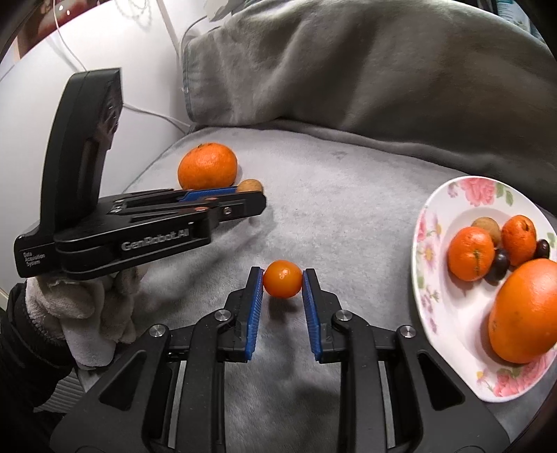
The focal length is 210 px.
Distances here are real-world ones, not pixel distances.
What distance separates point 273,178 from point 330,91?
0.446ft

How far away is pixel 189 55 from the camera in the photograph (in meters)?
0.29

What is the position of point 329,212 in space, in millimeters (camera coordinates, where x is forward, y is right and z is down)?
(186, 44, -7)

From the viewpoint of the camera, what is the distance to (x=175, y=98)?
0.36 meters

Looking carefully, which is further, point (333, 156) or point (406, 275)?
point (333, 156)

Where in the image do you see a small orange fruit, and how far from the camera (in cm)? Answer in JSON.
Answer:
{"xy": [282, 283], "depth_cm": 11.5}

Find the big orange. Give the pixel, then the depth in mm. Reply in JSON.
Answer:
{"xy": [208, 166], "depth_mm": 215}

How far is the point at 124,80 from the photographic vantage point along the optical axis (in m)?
0.26

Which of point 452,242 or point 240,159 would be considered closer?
point 452,242

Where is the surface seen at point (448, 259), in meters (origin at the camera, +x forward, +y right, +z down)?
(0.114, 0.118, 0.028)

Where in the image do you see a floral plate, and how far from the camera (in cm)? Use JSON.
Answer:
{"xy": [430, 223], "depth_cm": 12.3}

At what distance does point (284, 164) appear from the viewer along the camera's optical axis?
0.816 feet

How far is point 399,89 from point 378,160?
86 mm

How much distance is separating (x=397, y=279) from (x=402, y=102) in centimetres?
18.2

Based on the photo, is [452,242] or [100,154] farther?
[452,242]

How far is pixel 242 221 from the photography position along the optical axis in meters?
0.20

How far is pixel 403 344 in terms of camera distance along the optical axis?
57 millimetres

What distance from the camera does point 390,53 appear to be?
0.481 ft

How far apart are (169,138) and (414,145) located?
44.3 cm

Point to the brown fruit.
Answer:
(250, 185)

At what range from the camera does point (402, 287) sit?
126mm
